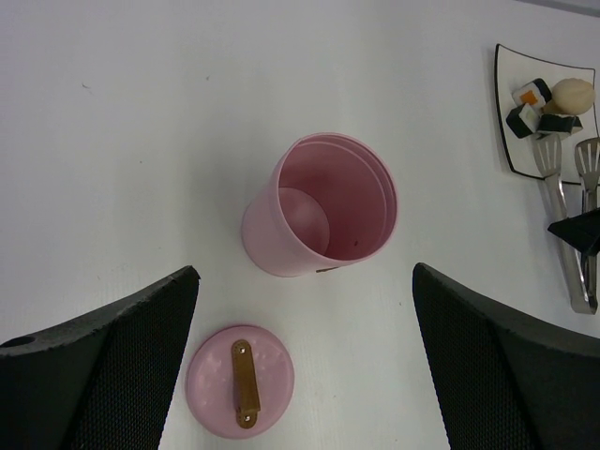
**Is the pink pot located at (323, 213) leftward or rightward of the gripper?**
Right

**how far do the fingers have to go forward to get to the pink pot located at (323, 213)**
0.21 metres

